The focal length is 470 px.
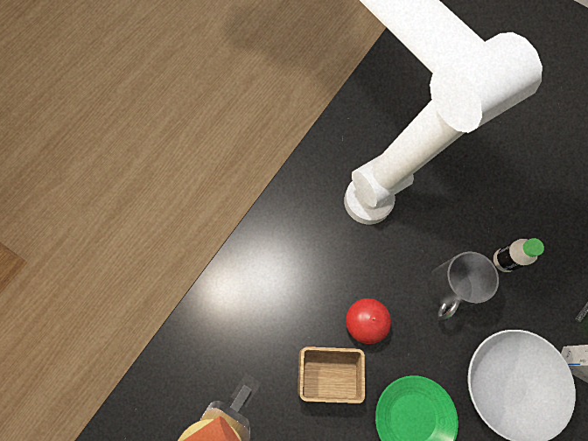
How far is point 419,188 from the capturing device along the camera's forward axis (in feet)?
3.098

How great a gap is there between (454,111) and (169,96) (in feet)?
5.349

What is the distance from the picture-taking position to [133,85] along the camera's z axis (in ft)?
6.302

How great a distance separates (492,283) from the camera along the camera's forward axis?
31.65 inches

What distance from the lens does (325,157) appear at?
954 mm

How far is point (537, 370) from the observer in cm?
83.6

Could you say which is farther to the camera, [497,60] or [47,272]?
[47,272]

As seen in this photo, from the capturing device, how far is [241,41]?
2012 millimetres

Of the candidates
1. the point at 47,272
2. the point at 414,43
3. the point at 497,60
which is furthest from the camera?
the point at 47,272

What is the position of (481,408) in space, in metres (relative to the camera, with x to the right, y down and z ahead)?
(0.319, 0.319, 0.804)

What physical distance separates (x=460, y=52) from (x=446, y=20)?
3.9 cm

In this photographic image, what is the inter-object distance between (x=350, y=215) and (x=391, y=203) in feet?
0.267

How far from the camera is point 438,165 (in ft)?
3.156

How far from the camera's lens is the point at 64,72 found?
1922mm

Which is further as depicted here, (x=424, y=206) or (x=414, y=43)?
(x=424, y=206)

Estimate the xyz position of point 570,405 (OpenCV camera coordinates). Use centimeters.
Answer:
(45.7, 30.6, 78.3)

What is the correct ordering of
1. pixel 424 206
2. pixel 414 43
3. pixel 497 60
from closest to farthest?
1. pixel 497 60
2. pixel 414 43
3. pixel 424 206

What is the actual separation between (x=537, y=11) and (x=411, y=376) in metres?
0.880

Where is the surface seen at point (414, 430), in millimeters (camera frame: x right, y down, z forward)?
(205, 357, 805)

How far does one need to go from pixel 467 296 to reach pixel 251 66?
4.736 ft

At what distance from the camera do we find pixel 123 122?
6.129 ft

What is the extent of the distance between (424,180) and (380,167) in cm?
25.1
